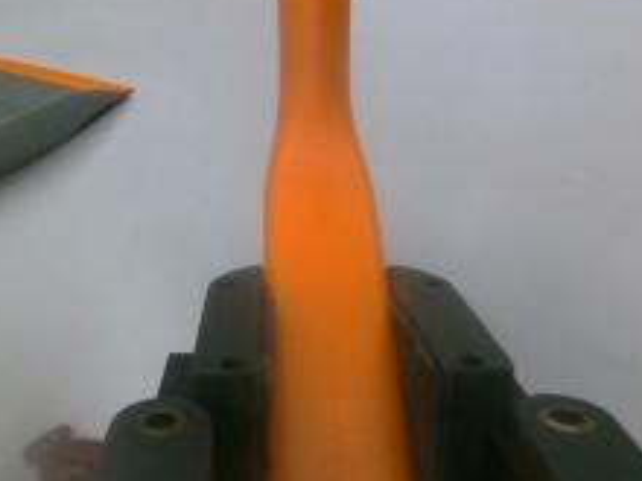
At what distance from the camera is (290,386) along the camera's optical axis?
0.086 metres

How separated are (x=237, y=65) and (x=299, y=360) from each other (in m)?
0.257

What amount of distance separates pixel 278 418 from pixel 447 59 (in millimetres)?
242

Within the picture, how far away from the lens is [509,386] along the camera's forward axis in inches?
2.95

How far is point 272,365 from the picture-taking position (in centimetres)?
8.8

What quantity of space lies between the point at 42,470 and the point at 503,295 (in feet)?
0.476

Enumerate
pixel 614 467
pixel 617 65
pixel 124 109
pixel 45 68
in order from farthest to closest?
pixel 45 68
pixel 124 109
pixel 617 65
pixel 614 467

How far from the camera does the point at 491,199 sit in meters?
0.225

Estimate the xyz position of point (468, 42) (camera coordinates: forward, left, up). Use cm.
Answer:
(30.1, -6.6, 9.0)

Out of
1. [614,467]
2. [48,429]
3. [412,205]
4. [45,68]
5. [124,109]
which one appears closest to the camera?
[614,467]

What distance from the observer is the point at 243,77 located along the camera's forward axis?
310mm

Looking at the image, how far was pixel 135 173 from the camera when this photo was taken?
0.268 metres

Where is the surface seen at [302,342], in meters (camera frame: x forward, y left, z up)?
(0.090, 0.003, -0.015)

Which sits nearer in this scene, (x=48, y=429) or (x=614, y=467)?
(x=614, y=467)

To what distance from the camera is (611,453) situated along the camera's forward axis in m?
0.064

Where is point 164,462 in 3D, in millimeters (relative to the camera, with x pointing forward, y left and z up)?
(61, 16, -22)

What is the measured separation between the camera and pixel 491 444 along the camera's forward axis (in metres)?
0.076

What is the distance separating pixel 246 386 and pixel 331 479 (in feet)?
0.052

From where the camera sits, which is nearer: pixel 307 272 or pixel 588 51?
pixel 307 272

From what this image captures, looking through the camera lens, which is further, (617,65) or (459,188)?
(617,65)

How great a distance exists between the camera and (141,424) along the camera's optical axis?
67 millimetres

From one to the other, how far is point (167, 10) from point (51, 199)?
17.0 cm

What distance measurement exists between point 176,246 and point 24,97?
0.511 ft
